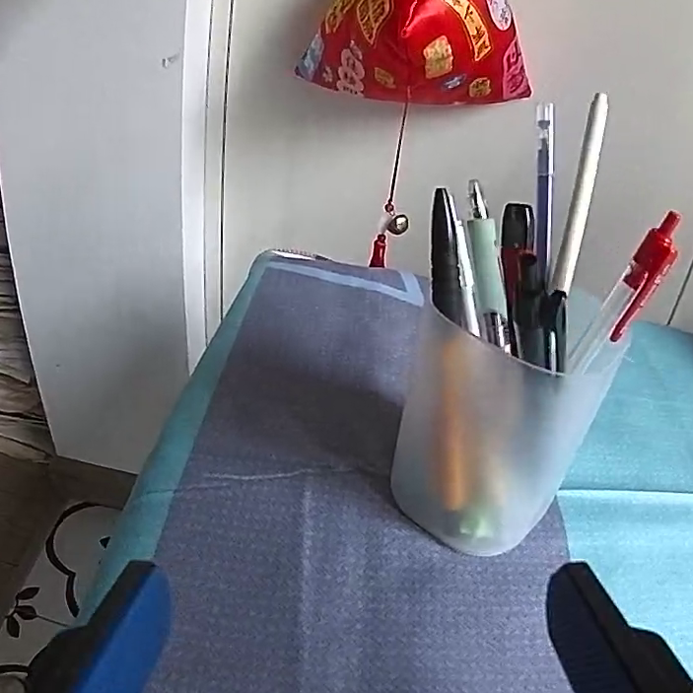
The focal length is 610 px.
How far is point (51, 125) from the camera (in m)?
0.510
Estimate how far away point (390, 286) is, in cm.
40.1
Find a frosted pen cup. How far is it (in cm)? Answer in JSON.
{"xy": [491, 430], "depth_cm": 20.3}
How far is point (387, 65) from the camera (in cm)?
39.4
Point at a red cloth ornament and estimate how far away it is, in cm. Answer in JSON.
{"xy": [420, 25], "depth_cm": 34.1}
